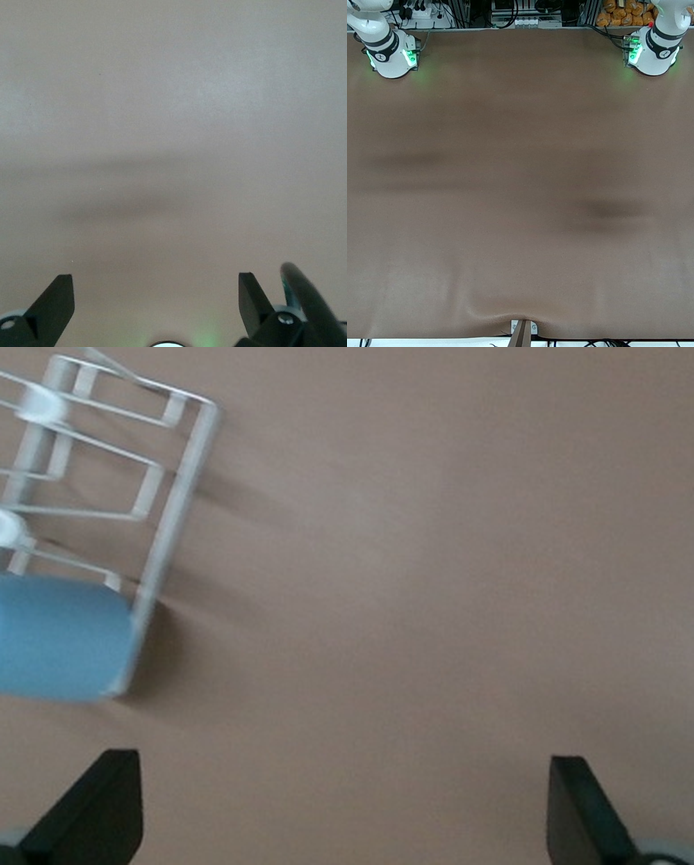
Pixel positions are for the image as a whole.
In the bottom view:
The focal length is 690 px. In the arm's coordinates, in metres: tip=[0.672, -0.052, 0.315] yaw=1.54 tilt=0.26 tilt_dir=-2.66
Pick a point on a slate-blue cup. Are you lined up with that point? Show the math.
Slate-blue cup: at (23, 638)
Going straight down, the gripper lands at: (435, 684)
Error right in the picture: about -0.213 m
Error up in the picture: about 0.036 m
Picture right, in the arm's axes = (cos(yaw), sin(yaw)) = (cos(1.54), sin(1.54)) = (0.031, 1.000)
Picture up, in the arm's axes = (-sin(yaw), cos(yaw)) = (-1.000, 0.031)
Move = error right * picture right + error up * picture up = -0.213 * (0.031, 1.000) + 0.036 * (-1.000, 0.031) = (-0.043, -0.212) m
Goal = tip + move = (0.672, -0.052) + (-0.043, -0.212) = (0.629, -0.264) m
Distance to move = sqrt((-0.043)^2 + (-0.212)^2) = 0.216 m
Lined up (within 0.02 m)? 0.216 >= 0.02, so no
